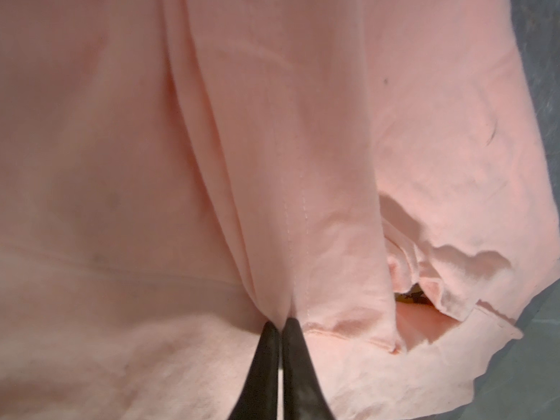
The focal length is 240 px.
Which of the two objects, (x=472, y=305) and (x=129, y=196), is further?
(x=472, y=305)

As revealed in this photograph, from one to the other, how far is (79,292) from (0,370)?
0.026m

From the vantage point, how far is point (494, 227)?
180mm

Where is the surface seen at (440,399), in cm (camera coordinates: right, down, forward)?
(19.8, 21.9, 30.5)

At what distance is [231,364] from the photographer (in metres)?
0.114

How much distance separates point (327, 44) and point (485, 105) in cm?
10.2

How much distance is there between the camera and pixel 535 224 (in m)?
0.221

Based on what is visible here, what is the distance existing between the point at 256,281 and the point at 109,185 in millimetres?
59

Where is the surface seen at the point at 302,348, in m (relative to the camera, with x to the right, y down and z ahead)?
(0.007, 0.041, 0.078)

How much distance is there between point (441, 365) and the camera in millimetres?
256

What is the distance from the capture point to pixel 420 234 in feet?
0.437

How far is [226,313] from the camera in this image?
0.336ft

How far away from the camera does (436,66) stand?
96 millimetres

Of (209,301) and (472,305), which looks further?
(472,305)

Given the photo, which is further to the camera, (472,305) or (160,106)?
(472,305)

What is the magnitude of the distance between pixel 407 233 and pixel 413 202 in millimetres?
17

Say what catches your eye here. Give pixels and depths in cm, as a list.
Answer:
- peach t-shirt (86,179): 6.3 cm

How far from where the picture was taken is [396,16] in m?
0.081
